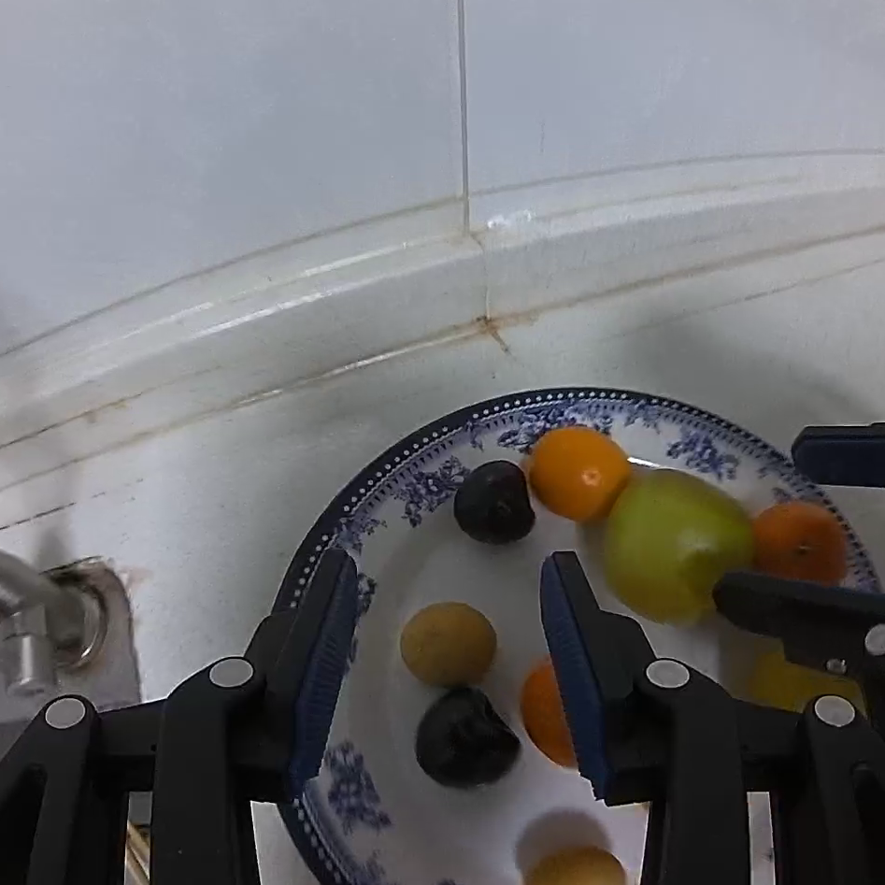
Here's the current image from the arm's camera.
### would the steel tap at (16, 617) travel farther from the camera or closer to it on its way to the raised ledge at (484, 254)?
farther

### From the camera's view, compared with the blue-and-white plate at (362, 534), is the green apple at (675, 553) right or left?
right

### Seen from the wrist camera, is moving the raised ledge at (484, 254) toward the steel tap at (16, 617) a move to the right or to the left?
left

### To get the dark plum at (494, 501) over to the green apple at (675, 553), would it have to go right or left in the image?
right

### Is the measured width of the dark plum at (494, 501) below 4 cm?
Yes

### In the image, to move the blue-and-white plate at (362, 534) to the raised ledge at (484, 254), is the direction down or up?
up

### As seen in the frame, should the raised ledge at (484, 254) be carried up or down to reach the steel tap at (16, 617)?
down

